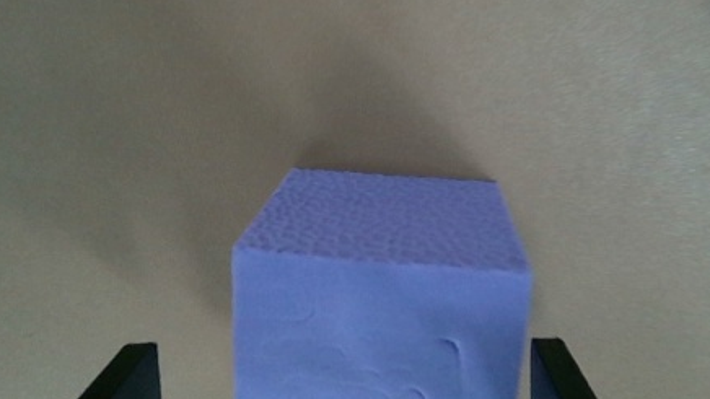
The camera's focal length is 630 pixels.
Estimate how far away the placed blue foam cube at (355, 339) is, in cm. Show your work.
True size ≈ 5.7 cm
Edge pixels: (234, 331), (522, 350)
Apparent size = √((522 − 234)² + (350 − 331)²) = 289 px
Distance = focal length × true size / apparent size = 630 × 5.7 / 289 = 12.4 cm
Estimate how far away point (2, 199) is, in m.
0.189
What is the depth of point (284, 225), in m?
0.138
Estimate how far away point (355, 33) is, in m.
0.174
